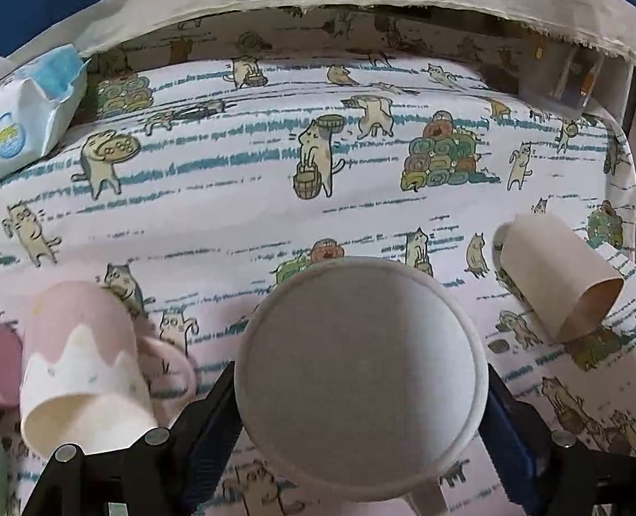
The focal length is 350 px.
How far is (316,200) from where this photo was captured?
231mm

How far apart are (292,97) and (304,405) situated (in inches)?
7.56

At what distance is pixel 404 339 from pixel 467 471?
134mm

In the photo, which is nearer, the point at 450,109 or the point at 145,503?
the point at 145,503

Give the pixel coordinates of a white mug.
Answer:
[362,378]

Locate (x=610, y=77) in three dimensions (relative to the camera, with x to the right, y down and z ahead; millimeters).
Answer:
(364, -244, 281)

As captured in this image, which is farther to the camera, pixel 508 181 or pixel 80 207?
pixel 508 181

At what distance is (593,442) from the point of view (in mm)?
153

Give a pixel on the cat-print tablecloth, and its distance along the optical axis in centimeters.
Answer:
(359,169), 22.8 centimeters

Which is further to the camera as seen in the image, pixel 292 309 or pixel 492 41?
pixel 492 41

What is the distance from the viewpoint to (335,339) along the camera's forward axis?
0.314ft

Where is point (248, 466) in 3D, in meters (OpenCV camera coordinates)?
(-0.043, 0.118, 0.171)

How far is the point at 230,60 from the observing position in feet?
0.822

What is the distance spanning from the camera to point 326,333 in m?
0.097

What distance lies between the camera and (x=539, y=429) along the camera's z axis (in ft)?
0.211

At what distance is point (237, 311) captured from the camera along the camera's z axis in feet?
0.855

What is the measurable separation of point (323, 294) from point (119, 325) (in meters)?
0.146

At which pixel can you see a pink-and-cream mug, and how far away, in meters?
(82,367), 0.133 meters

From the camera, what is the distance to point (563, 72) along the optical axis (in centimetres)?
22.6

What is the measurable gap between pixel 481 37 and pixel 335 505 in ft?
1.649
